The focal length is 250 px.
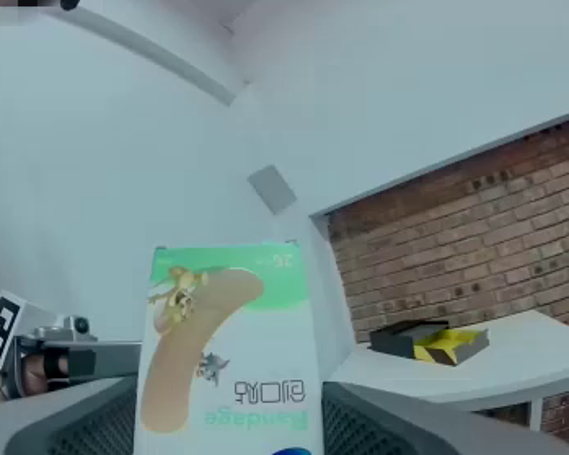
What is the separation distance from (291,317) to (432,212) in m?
1.209

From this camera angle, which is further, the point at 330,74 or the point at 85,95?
the point at 330,74

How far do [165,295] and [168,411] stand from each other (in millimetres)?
44

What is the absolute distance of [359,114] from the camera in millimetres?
1155

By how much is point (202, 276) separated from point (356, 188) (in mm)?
1109

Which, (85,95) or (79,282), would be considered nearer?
(79,282)

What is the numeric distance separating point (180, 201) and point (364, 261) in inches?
35.30

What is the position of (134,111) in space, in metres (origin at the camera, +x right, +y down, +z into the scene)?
(-0.517, -0.441, 0.758)

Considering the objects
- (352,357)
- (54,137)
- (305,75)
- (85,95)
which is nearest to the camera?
(54,137)

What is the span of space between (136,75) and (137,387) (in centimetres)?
117.3

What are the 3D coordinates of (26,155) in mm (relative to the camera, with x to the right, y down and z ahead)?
(-612, -211, 401)

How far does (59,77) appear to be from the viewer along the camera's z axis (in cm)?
54.3

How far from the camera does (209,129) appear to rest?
3.571 ft

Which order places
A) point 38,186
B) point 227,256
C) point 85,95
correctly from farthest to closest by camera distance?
point 85,95, point 38,186, point 227,256

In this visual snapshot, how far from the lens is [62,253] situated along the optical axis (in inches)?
16.01

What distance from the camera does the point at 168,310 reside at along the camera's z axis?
0.276ft

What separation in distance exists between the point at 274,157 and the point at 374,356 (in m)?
1.063

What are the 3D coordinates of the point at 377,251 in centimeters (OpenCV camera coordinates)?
(45.1, 11.0, 118.5)

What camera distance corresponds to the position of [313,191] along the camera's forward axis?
3.988ft

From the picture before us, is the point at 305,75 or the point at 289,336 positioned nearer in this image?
the point at 289,336

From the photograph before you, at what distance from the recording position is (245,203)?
3.528 ft

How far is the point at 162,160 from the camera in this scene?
774mm

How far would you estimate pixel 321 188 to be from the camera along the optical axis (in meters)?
1.199
